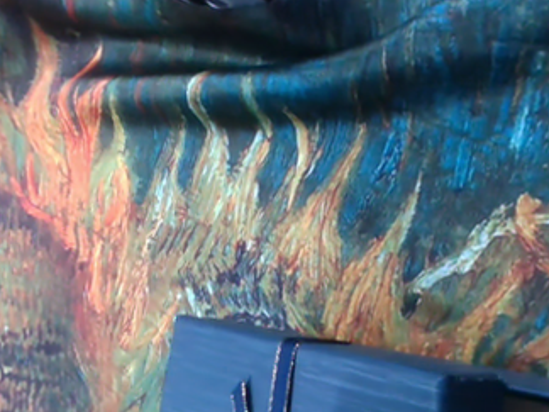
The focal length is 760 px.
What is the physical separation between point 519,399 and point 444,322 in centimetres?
8.1

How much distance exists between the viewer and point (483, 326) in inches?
13.09

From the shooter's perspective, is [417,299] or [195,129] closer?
[417,299]

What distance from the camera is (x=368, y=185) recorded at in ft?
1.230

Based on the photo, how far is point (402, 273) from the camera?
1.170 feet

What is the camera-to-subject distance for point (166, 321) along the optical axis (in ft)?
1.407

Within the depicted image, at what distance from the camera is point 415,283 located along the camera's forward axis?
352mm

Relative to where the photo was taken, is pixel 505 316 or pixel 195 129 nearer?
pixel 505 316

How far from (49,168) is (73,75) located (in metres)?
0.061

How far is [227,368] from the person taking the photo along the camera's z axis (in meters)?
0.304

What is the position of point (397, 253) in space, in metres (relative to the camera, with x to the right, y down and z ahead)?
(0.058, 0.022, 0.360)

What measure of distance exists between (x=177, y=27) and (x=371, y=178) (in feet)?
0.425

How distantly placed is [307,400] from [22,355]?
0.270m

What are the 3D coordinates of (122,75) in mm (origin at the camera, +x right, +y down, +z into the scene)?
(-89, -77, 458)

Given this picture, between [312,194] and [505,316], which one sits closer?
[505,316]

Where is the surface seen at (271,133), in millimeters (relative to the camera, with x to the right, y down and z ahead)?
(-1, -39, 408)

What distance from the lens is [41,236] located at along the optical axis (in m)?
0.493

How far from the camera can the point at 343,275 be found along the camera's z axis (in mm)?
374

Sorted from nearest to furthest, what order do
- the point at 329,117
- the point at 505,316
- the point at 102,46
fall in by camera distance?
the point at 505,316
the point at 329,117
the point at 102,46

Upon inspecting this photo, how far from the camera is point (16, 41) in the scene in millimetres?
510

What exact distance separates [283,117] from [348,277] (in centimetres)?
8.9

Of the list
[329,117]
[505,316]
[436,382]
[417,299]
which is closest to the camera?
[436,382]

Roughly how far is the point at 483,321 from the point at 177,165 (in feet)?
0.652
